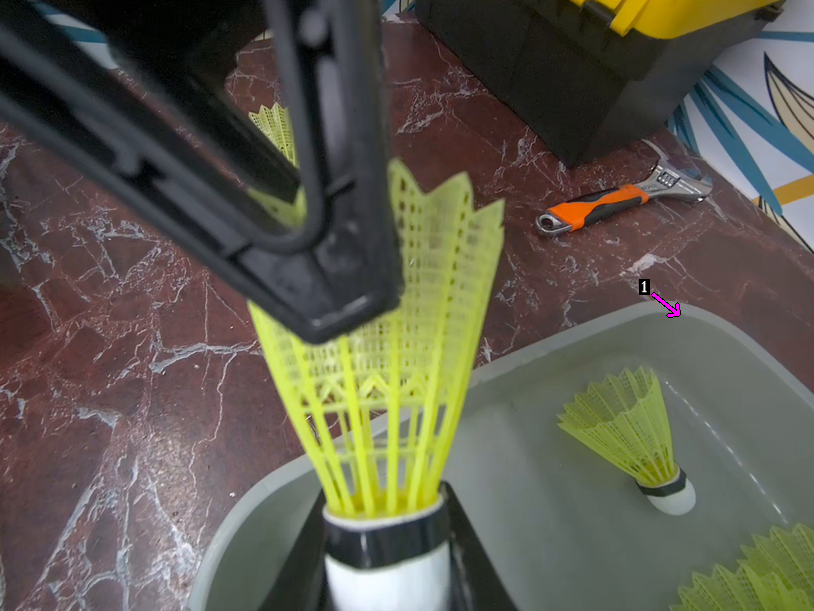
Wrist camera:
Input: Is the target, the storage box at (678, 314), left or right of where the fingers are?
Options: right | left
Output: right
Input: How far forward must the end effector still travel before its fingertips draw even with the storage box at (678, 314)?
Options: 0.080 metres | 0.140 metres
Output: 0.140 metres
